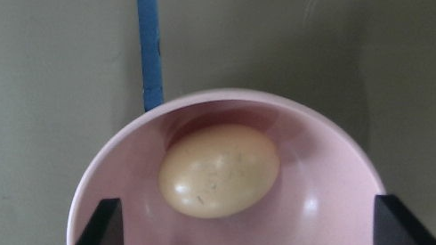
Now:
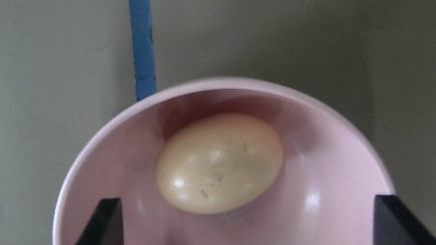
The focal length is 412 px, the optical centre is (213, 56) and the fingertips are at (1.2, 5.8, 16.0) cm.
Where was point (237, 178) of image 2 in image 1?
[233, 185]
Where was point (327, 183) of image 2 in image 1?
[324, 188]
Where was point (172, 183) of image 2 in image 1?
[174, 188]
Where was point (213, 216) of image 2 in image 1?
[215, 220]
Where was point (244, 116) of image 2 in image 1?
[240, 126]
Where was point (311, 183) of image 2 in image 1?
[310, 188]
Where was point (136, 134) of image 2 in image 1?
[143, 143]
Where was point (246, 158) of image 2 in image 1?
[243, 166]
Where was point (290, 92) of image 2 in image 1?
[288, 102]
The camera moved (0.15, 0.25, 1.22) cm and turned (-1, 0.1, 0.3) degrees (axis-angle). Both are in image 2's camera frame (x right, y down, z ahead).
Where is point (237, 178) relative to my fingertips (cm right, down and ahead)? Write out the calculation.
Same point in image 1: (233, 185)
Lens distortion: small
Corrected for the turn = (233, 185) rotated by (1, -0.1, -0.3) degrees = (233, 177)
Parallax in x = 233 - 237 = -4 px, too small to triangulate
Depth ≈ 18.1 cm
Right of the camera = (x - centre x) · depth / focal length = (237 - 213) · 18.1 / 412 = 1.1 cm
Down from the camera = (y - centre y) · depth / focal length = (178 - 56) · 18.1 / 412 = 5.4 cm
Offset = (right, down, depth) - fingertips = (1.1, 5.4, 18.1) - (1.2, 5.8, 16.0) = (-0.1, -0.4, 2.1) cm
If I closed now, would that point be between the fingertips? no
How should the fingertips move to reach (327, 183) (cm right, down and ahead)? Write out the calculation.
Same point in image 1: (324, 188)
Lens distortion: small
Corrected for the turn = (324, 188) rotated by (1, -0.1, -0.3) degrees = (323, 179)
Parallax in x = 323 - 327 = -4 px, too small to triangulate
Depth ≈ 19.3 cm
Right of the camera = (x - centre x) · depth / focal length = (327 - 213) · 19.3 / 412 = 5.3 cm
Down from the camera = (y - centre y) · depth / focal length = (183 - 56) · 19.3 / 412 = 5.9 cm
Offset = (right, down, depth) - fingertips = (5.3, 5.9, 19.3) - (1.2, 5.8, 16.0) = (4.1, 0.1, 3.3) cm
If I closed now, would that point be between the fingertips? no
